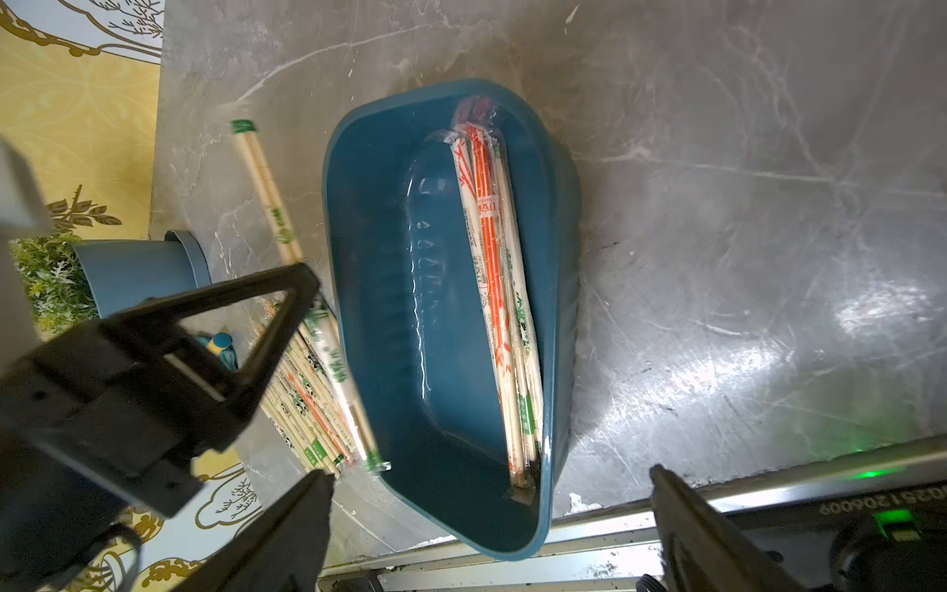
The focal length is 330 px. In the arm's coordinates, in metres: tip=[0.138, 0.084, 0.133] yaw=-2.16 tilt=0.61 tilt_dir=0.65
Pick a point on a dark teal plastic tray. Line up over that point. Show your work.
Dark teal plastic tray: at (402, 266)
Where the gripper would land: (602, 334)
Gap right in the picture: about -0.150 m
Gap up in the picture: about 0.026 m
Picture right, in the arm's axes = (cos(yaw), sin(yaw)) = (cos(-2.16), sin(-2.16)) = (-0.556, -0.831)
Picture up, in the arm's axes = (-sin(yaw), cos(yaw)) = (0.831, -0.556)
Move = gap right * picture right + gap up * picture up = -0.150 * (-0.556, -0.831) + 0.026 * (0.831, -0.556) = (0.105, 0.110) m
Goal = tip + move = (0.138, 0.084) + (0.105, 0.110) = (0.243, 0.194) m
Length of the move = sqrt(0.105^2 + 0.110^2) = 0.152 m
Lined up already (within 0.02 m)? 0.152 >= 0.02, so no
